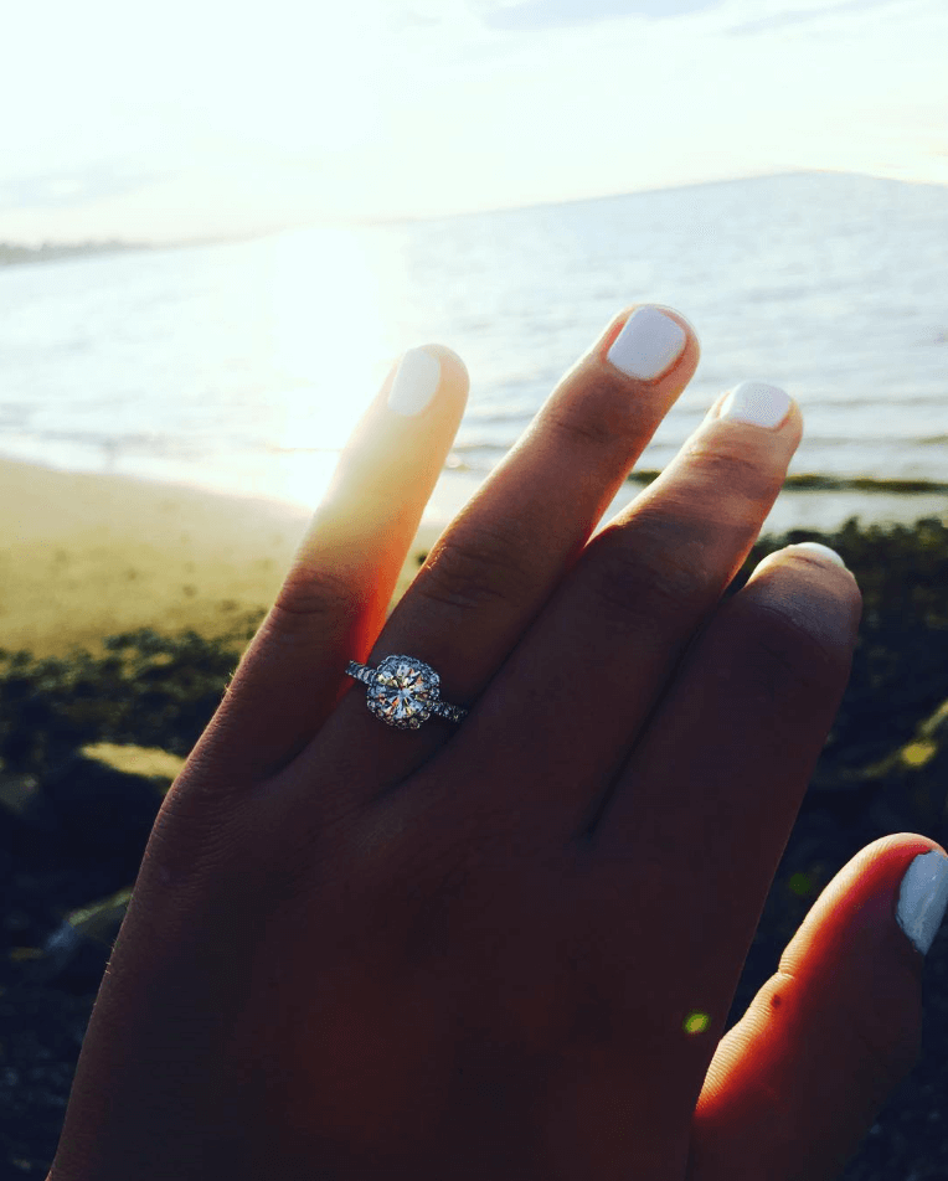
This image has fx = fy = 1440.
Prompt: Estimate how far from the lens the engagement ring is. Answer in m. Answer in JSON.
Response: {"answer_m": 0.192}

